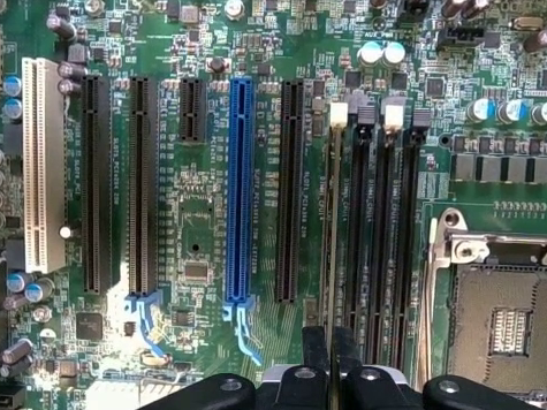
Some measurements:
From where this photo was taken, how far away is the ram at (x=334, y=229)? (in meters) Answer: 0.183
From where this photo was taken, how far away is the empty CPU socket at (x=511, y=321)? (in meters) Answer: 0.185
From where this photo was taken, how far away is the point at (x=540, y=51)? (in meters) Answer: 0.177
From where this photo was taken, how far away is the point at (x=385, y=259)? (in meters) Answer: 0.186
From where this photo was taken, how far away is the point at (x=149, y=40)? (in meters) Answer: 0.188
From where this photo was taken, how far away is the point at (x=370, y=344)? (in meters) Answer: 0.189
